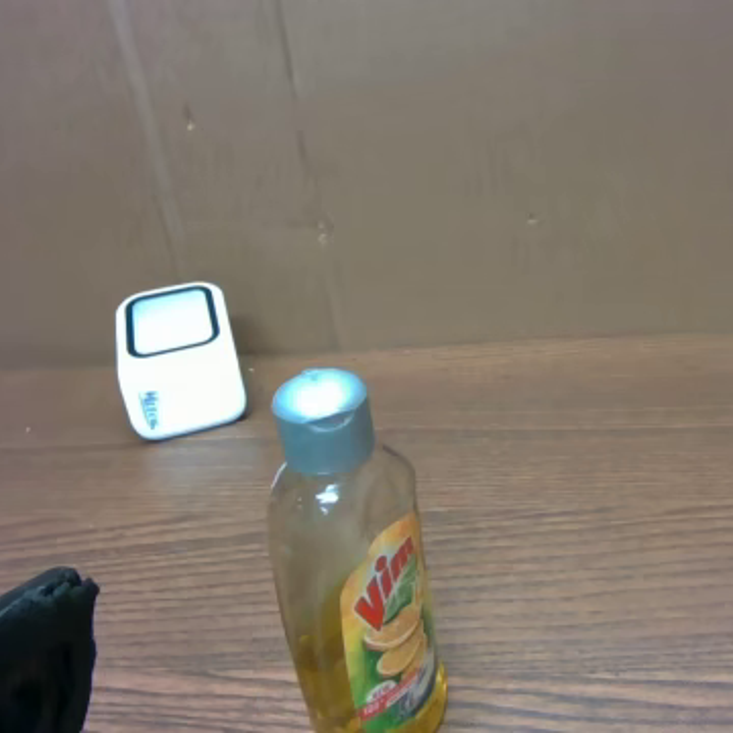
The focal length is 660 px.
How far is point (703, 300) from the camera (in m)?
0.606
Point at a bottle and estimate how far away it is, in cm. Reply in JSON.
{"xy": [347, 548], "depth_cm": 21.7}
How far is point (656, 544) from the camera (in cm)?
36.7
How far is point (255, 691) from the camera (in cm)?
30.4
